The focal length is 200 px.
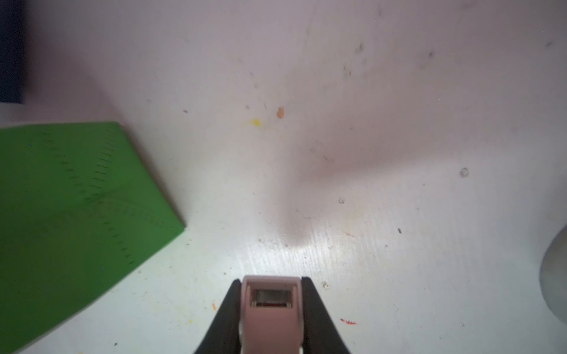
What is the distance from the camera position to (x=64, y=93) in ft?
0.645

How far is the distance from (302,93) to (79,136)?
16.8 cm

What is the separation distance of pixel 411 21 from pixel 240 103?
0.124 m

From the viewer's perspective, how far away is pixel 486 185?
0.130 metres

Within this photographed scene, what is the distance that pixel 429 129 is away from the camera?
132 millimetres

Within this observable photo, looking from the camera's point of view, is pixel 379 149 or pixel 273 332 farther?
pixel 379 149

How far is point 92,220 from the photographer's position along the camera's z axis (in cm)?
13.3

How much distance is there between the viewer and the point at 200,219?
186mm

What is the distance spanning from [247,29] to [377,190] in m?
0.147

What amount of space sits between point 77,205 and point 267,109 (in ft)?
0.464

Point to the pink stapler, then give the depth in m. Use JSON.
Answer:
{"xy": [272, 318], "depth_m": 0.075}

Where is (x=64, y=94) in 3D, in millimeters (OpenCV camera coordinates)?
(-209, -76, 197)

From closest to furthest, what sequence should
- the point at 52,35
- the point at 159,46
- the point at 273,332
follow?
the point at 273,332
the point at 159,46
the point at 52,35

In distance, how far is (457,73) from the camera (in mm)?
123

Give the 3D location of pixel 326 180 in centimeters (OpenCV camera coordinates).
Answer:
(4.0, 0.3, 15.3)

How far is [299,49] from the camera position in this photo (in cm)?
14.2

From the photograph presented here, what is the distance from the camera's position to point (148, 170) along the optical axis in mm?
190

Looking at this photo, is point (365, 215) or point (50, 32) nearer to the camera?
point (365, 215)
